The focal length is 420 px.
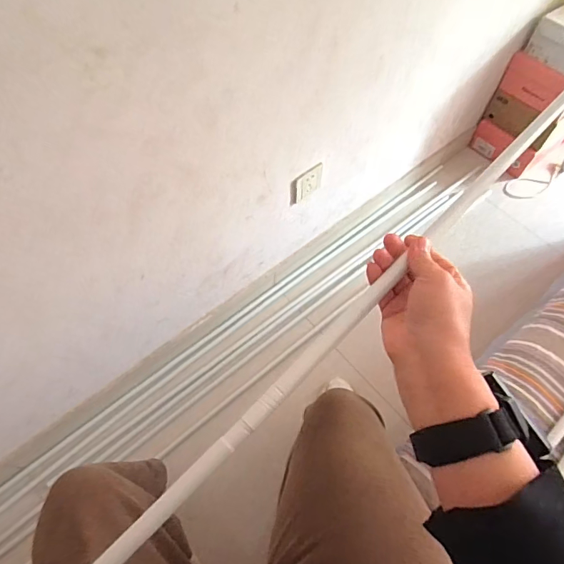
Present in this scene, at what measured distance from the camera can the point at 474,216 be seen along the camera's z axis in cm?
137.8

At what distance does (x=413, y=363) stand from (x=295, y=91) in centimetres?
61.8

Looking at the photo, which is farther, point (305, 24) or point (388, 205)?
point (388, 205)

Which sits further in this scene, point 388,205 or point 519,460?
point 388,205

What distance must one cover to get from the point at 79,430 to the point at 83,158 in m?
0.734

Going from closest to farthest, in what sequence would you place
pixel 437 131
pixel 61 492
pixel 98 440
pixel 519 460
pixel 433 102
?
pixel 519 460, pixel 61 492, pixel 98 440, pixel 433 102, pixel 437 131

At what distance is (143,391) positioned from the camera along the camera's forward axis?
109.4 cm

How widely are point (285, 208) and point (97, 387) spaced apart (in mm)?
612

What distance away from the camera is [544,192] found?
1533 mm

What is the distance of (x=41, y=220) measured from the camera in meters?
0.601

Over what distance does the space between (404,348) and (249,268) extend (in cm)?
81.7

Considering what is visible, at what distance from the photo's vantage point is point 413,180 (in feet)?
4.980

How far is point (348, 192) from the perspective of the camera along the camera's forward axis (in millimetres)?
1221

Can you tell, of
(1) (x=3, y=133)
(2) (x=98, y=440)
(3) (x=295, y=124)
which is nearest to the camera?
(1) (x=3, y=133)

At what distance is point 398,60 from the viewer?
36.67 inches

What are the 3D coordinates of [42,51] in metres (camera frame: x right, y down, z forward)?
(-0.260, -0.250, 0.460)

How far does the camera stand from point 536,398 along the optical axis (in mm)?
607

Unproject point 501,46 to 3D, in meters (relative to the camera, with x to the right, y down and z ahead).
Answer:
(0.657, -0.706, 1.270)

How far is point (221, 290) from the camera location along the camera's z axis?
3.562 ft

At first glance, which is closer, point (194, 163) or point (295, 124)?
point (194, 163)

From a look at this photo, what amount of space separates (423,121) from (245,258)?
0.676 metres

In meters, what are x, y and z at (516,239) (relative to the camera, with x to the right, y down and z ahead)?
(0.772, -0.140, 1.397)

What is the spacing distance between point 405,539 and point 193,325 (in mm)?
781
